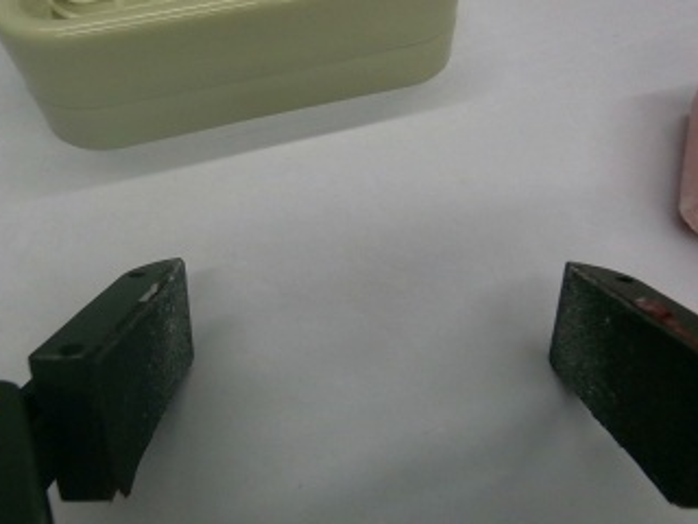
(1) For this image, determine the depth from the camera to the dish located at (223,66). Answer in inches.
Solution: Depth: 4.6 in.
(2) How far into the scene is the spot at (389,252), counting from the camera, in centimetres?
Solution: Looks like 11.4 cm.
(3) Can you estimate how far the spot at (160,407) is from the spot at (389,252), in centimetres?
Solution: Roughly 6.2 cm in a straight line.
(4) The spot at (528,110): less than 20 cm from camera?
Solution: Yep
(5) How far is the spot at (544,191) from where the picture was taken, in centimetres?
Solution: Around 12.5 cm.
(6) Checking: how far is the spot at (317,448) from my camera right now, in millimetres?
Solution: 92 mm from the camera.
